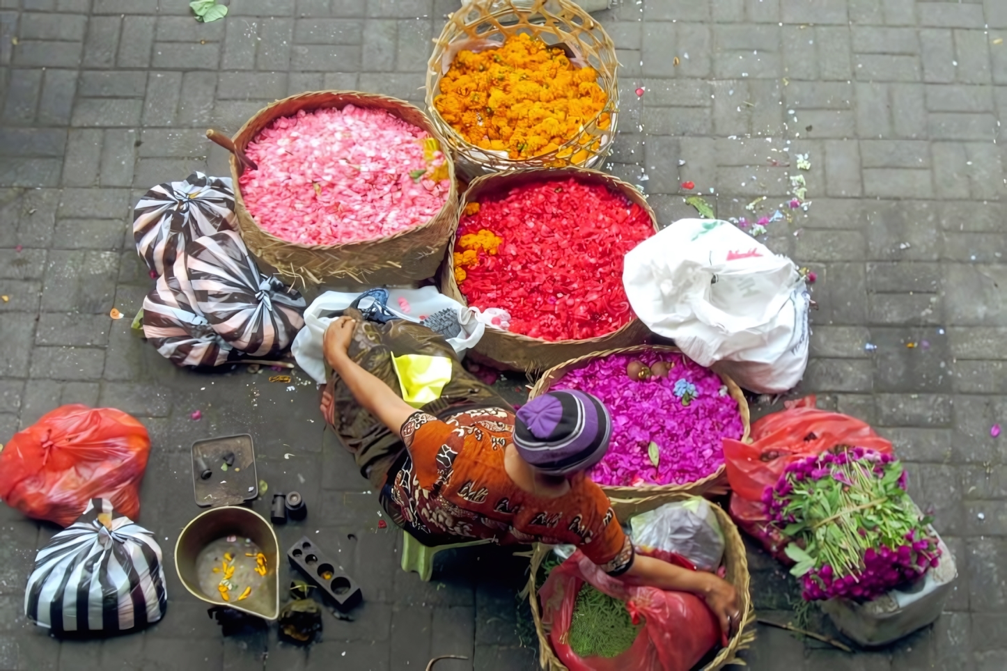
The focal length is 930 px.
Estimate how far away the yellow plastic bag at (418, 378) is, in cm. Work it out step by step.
Opposite edges: (393, 365), (452, 365)
Real size ≈ 22.3 cm
Size in pixels = 452 - 393 = 59 px
Depth = focal length × real size / size in pixels = 930 × 22.3 / 59 = 351.5 cm
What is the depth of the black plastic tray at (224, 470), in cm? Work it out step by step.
Opposite edges: (224, 436), (224, 505)
Real size ≈ 29.6 cm
Size in pixels = 505 - 436 = 69 px
Depth = focal length × real size / size in pixels = 930 × 29.6 / 69 = 399.0 cm
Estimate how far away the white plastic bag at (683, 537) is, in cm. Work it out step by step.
Opposite edges: (630, 534), (722, 534)
Real size ≈ 35.4 cm
Size in pixels = 722 - 630 = 92 px
Depth = focal length × real size / size in pixels = 930 × 35.4 / 92 = 357.8 cm
